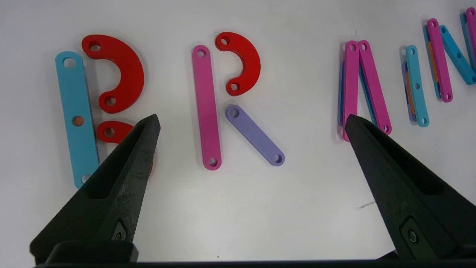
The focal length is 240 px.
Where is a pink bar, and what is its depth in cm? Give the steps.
Pixel: (200, 53)
Edge pixels: (200, 45), (213, 169)
Size in the image = √((213 − 200)² + (169 − 45)²) = 125 px
Actual size ≈ 12.9 cm
Distance from the camera = focal length × actual size ÷ size in the image = 240 × 12.9 ÷ 125 = 24.8 cm
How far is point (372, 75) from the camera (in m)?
0.315
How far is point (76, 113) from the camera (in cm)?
20.5
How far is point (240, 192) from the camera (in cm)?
26.0
